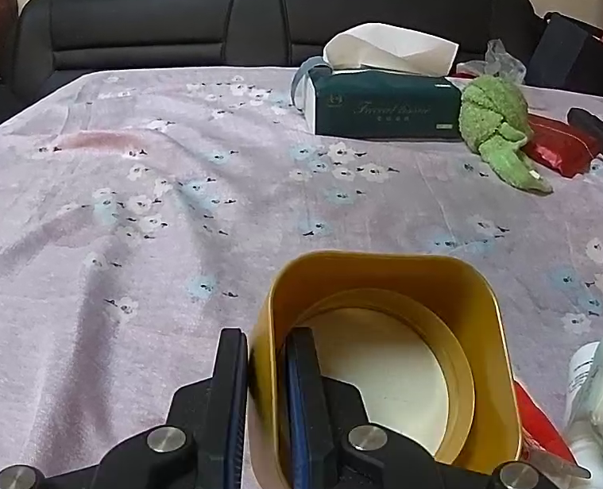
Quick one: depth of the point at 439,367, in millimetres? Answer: Roughly 126 mm from the viewpoint.
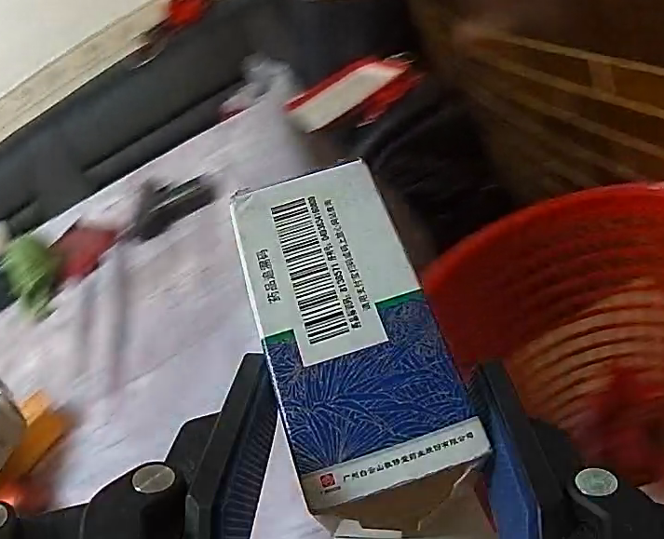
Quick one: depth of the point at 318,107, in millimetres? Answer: Roughly 1293 mm from the viewpoint.
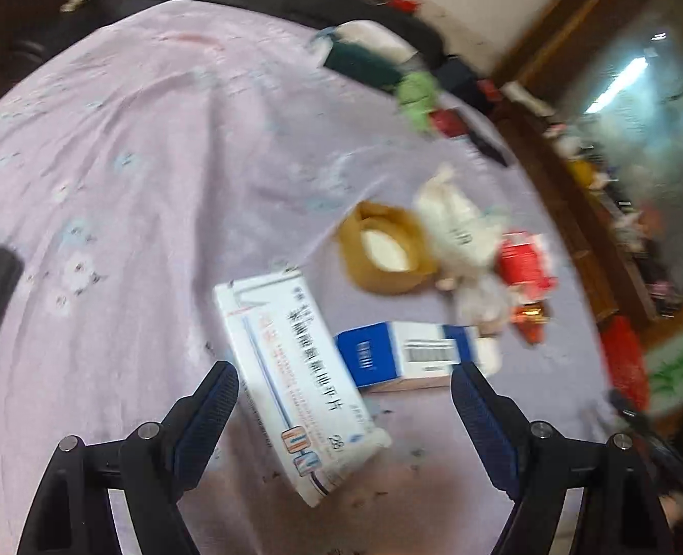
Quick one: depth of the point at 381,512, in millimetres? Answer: Roughly 144 mm from the viewpoint.
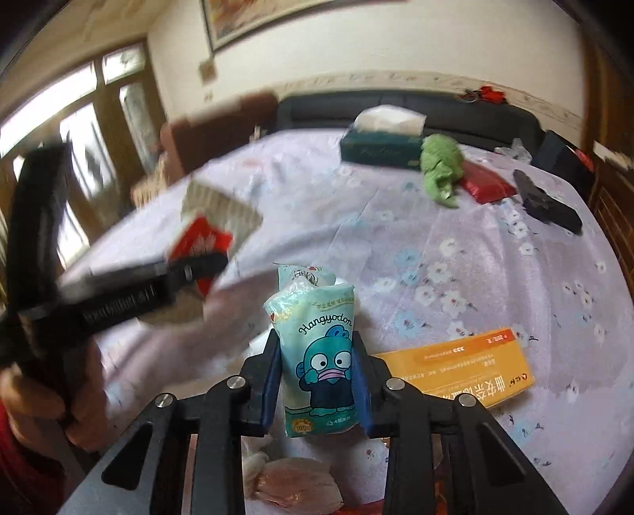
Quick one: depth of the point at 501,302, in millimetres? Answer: Roughly 156 mm from the viewpoint.
